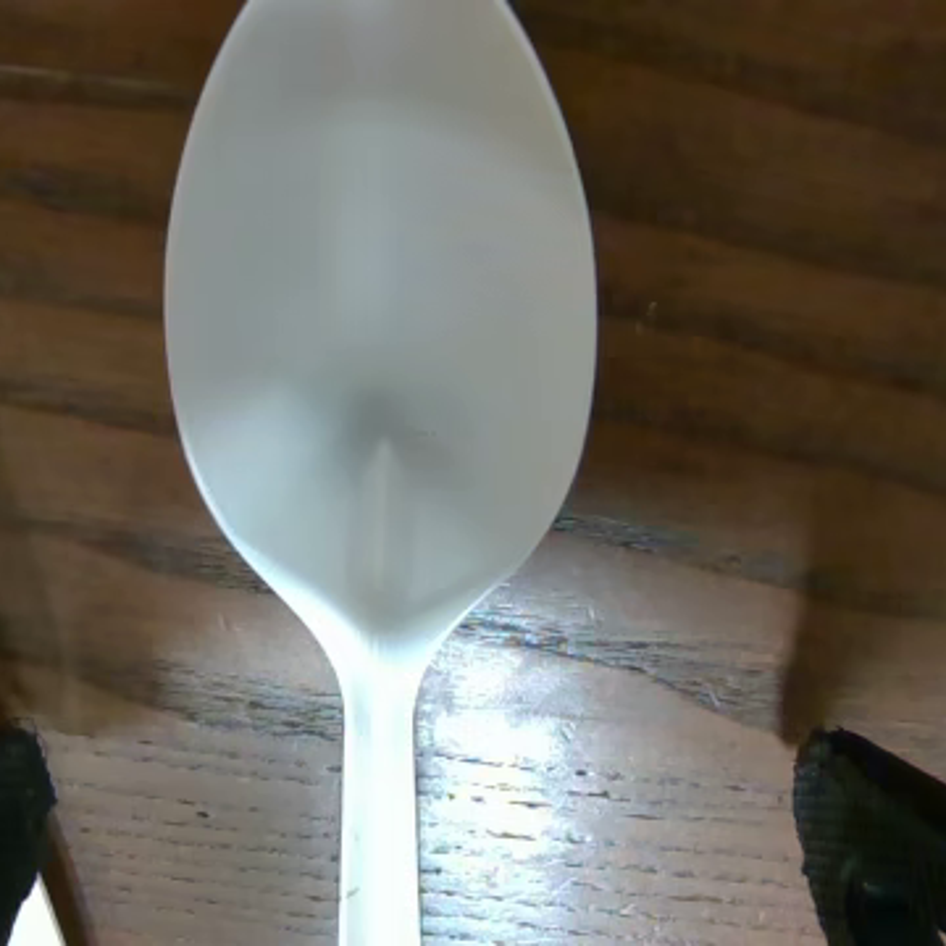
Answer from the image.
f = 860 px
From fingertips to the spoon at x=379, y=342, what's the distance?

4.9 cm.

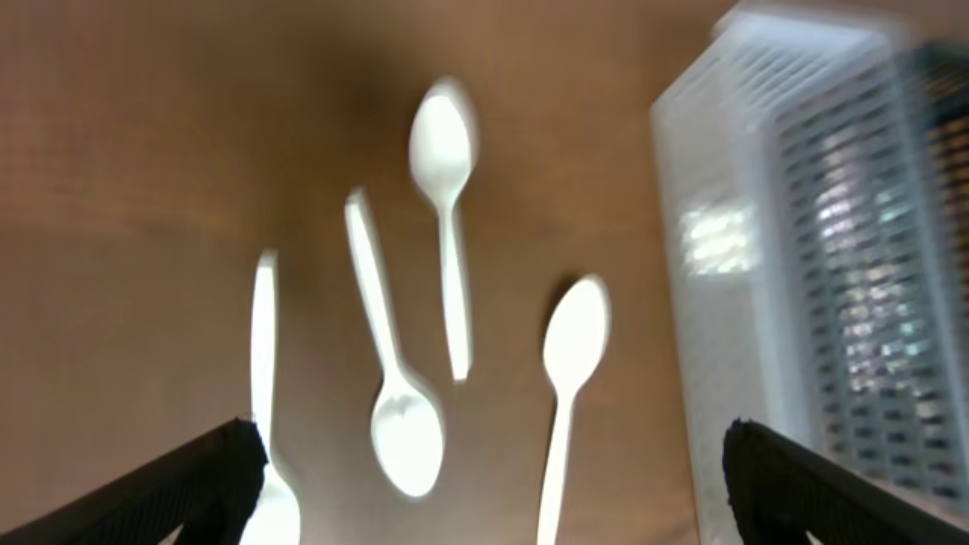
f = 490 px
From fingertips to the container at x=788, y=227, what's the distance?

35.8 cm.

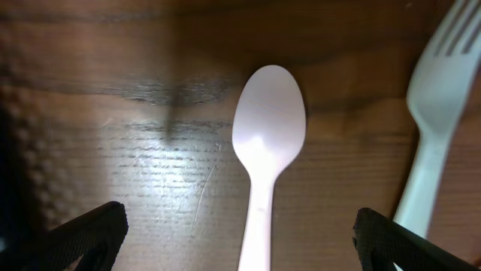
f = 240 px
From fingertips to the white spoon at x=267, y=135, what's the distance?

4.4 cm.

